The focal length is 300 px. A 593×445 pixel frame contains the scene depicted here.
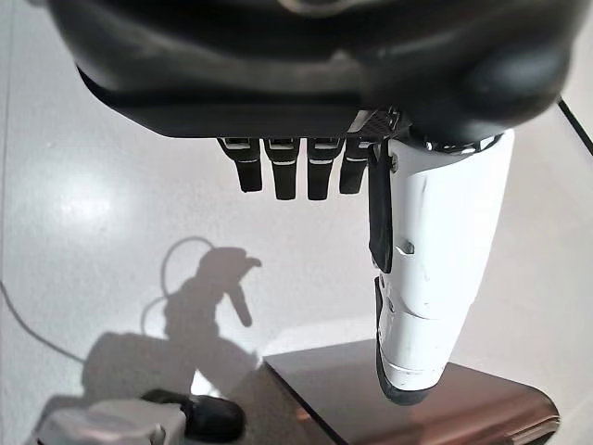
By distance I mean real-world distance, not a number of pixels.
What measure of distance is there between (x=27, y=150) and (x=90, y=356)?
393 millimetres

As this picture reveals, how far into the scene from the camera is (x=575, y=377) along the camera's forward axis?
867 mm

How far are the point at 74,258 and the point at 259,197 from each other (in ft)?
1.18

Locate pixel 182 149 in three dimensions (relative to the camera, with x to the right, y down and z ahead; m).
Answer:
(-0.270, -0.152, 0.661)

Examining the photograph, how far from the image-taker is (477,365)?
29.85 inches

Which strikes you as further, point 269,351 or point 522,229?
point 522,229

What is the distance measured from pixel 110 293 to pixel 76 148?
0.29 metres

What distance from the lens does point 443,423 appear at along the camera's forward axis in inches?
12.00

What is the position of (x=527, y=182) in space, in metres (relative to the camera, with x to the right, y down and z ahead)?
(0.811, -0.134, 1.092)

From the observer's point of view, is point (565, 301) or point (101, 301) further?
point (565, 301)

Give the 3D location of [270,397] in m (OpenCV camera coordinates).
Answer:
(-0.066, 0.336, 0.567)

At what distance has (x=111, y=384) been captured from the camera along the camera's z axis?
487mm

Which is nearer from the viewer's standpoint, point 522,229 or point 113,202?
point 113,202

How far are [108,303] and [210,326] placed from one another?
17.8 centimetres

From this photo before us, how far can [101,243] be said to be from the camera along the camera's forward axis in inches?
21.57

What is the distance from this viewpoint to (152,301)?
0.55 metres

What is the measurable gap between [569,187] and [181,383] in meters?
1.48

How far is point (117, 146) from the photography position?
0.61 metres

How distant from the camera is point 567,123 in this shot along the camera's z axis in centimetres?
135.3

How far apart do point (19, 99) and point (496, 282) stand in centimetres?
122.2

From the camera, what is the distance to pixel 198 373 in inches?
21.16
